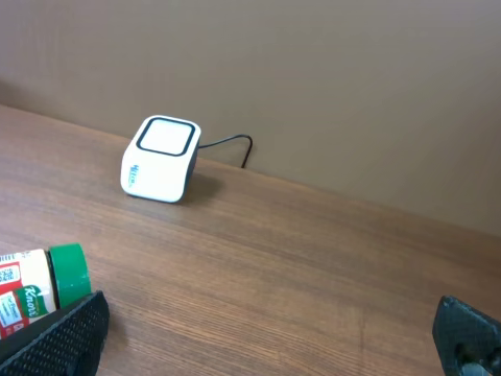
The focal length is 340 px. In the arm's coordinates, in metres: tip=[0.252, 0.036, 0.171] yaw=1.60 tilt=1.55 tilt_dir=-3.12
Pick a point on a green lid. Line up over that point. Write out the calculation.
Green lid: at (67, 255)
Spot straight below the gripper: below the image
Offset right in the image: about -0.134 m
Offset up in the image: about 0.137 m
Image right, in the arm's axes = (cos(yaw), sin(yaw)) = (cos(1.60), sin(1.60)) = (-0.029, 1.000)
Image up, in the arm's axes = (-sin(yaw), cos(yaw)) = (-1.000, -0.029)
Move = offset right * image right + offset up * image up = -0.134 * (-0.029, 1.000) + 0.137 * (-1.000, -0.029) = (-0.133, -0.138) m
Goal = tip + move = (0.252, 0.036) + (-0.133, -0.138) = (0.119, -0.102) m
Length of the move = sqrt((-0.133)^2 + (-0.138)^2) = 0.192 m
Already lined up (within 0.02 m)? 0.192 >= 0.02, so no
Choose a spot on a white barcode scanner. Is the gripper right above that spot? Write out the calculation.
White barcode scanner: at (162, 150)
Spot straight below the gripper: below the image
Offset right in the image: about -0.132 m
Offset up in the image: about 0.375 m
Image right, in the arm's axes = (cos(yaw), sin(yaw)) = (cos(1.60), sin(1.60)) = (-0.029, 1.000)
Image up, in the arm's axes = (-sin(yaw), cos(yaw)) = (-1.000, -0.029)
Move = offset right * image right + offset up * image up = -0.132 * (-0.029, 1.000) + 0.375 * (-1.000, -0.029) = (-0.371, -0.143) m
Goal = tip + move = (0.252, 0.036) + (-0.371, -0.143) = (-0.119, -0.107) m
Length of the move = sqrt((-0.371)^2 + (-0.143)^2) = 0.398 m
Lined up (within 0.02 m)? 0.398 >= 0.02, so no
